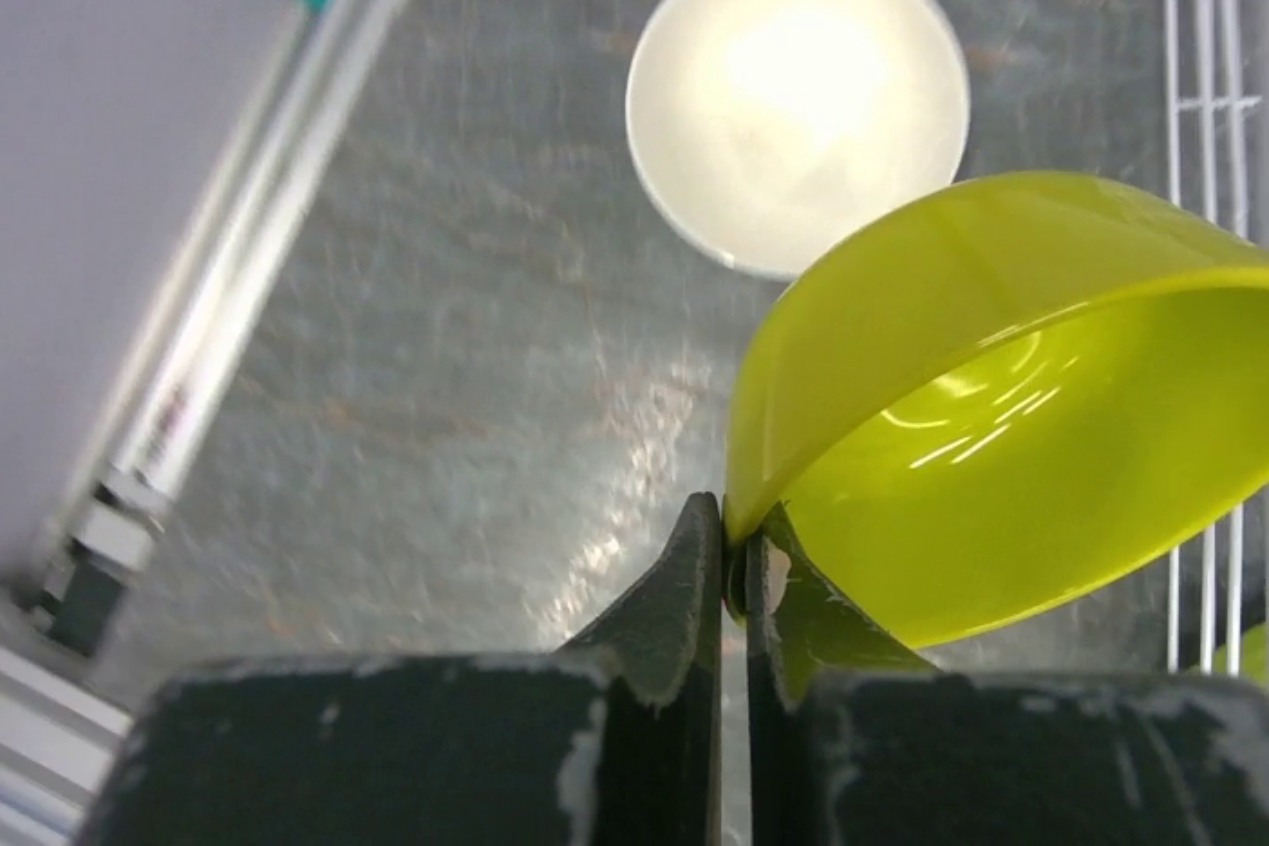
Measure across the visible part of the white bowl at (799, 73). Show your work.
Actual size ≈ 11.7 cm
Edges: (628, 128), (966, 128)
Size in pixels = 966 - 628 = 338 px
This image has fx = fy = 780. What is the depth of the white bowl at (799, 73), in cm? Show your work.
Distance from the camera = focal length × actual size / size in pixels = 780 × 11.7 / 338 = 27.0 cm
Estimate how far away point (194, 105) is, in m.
0.359
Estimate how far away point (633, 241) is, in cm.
33.9
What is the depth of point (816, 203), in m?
0.283
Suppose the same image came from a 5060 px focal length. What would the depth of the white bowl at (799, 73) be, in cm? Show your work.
Distance from the camera = focal length × actual size / size in pixels = 5060 × 11.7 / 338 = 175.2 cm
